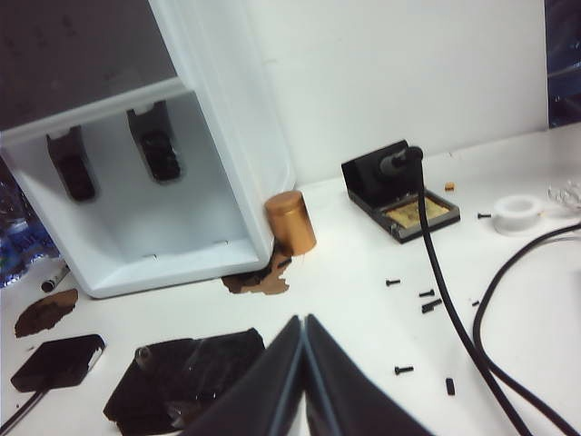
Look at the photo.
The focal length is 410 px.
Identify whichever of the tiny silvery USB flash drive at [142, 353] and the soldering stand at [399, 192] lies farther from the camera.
the soldering stand
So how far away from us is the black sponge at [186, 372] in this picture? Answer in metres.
0.312 metres
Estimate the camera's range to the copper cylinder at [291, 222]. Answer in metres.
0.461 metres
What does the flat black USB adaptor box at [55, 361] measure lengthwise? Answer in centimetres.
7.8 centimetres
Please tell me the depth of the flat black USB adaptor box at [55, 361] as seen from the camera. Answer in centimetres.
39.4 centimetres
